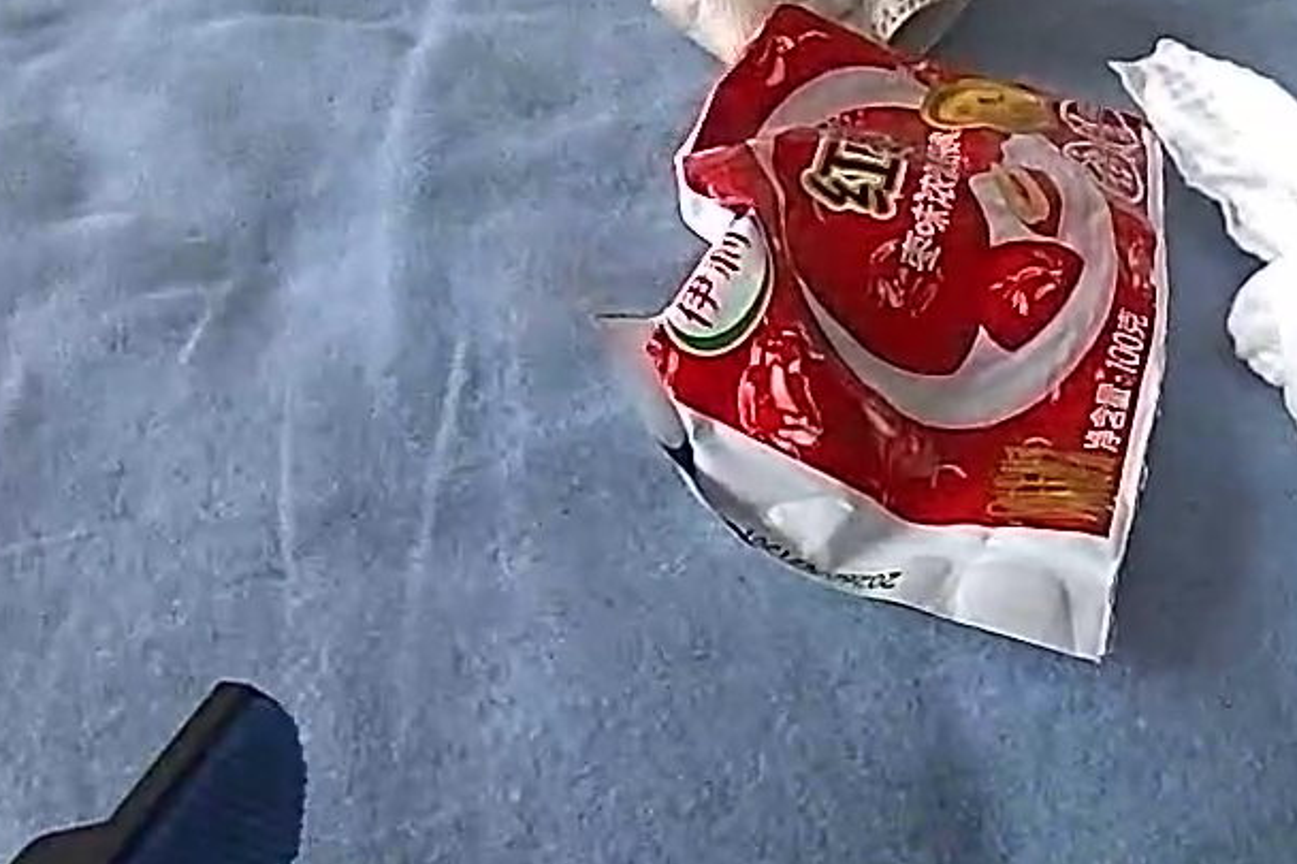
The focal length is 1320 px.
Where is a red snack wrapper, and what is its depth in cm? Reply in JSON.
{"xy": [911, 350], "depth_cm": 19.1}
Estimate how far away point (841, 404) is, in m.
0.180
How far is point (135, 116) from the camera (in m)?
0.230
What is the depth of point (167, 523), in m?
0.166
